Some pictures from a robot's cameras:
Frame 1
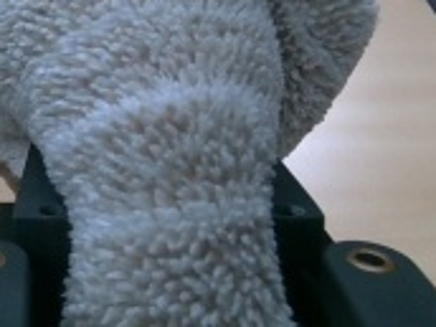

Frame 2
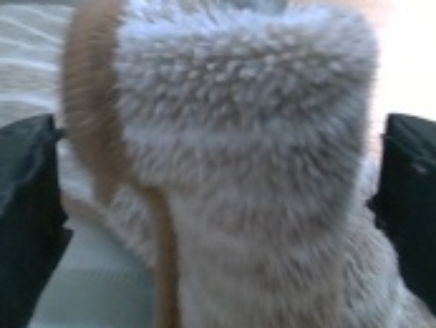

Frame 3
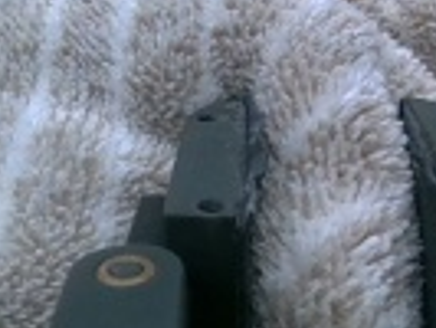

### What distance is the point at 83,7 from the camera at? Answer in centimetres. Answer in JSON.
{"value_cm": 12.0}

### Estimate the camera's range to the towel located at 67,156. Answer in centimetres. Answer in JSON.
{"value_cm": 11.3}

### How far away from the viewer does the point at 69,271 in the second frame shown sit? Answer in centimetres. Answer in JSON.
{"value_cm": 18.3}

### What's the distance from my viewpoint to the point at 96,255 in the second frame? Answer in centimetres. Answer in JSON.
{"value_cm": 18.6}

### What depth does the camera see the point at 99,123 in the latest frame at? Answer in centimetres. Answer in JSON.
{"value_cm": 11.5}

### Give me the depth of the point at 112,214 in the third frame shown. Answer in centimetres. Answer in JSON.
{"value_cm": 10.4}

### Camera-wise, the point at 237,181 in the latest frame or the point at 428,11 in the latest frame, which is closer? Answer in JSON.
{"value": "point at 237,181 in the latest frame"}

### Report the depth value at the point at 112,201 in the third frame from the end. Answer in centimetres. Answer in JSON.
{"value_cm": 7.5}

